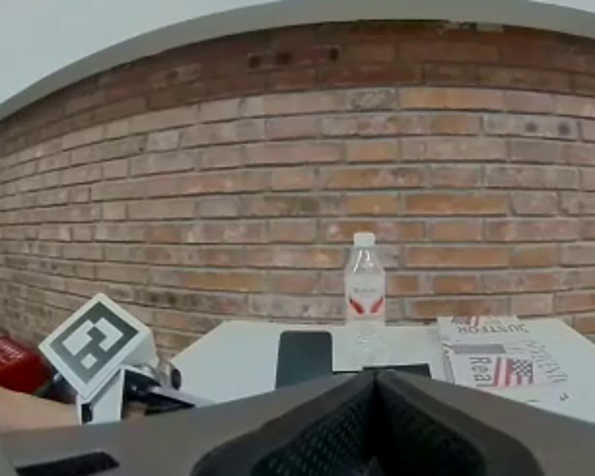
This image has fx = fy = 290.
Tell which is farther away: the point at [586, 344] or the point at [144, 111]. I'd go with the point at [144, 111].
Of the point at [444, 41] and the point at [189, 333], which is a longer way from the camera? The point at [189, 333] sits farther back.
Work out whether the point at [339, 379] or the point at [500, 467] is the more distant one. That's the point at [339, 379].
